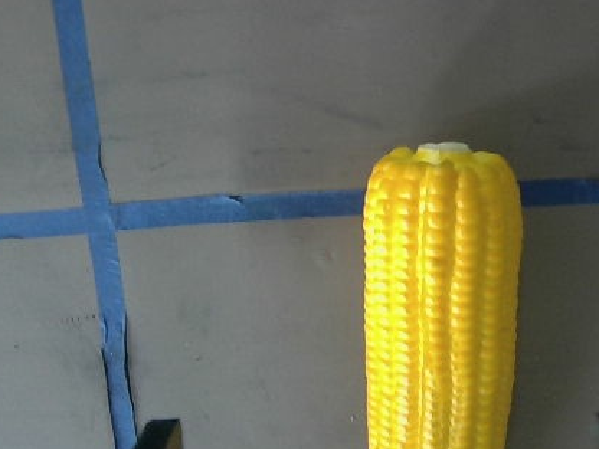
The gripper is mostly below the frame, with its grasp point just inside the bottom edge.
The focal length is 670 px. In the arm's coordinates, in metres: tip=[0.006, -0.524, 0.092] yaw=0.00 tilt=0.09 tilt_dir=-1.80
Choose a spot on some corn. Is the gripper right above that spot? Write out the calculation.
Corn: pixel (442, 206)
Where the gripper would land: (371, 336)
Error right in the picture ≈ 0.021 m
Error up in the picture ≈ 0.046 m
Picture right, in the arm's axes = (cos(yaw), sin(yaw)) = (cos(0.00), sin(0.00)) = (1.000, 0.000)
Picture up, in the arm's axes = (-sin(yaw), cos(yaw)) = (0.000, 1.000)
Move = error right × picture right + error up × picture up = 0.021 × (1.000, 0.000) + 0.046 × (0.000, 1.000) = (0.021, 0.046) m
New position = tip + move = (0.006, -0.524) + (0.021, 0.046) = (0.027, -0.478) m
Distance to move = √(0.021² + 0.046²) = 0.051 m
Lined up (within 0.02 m)? 0.051 ≥ 0.02, so no
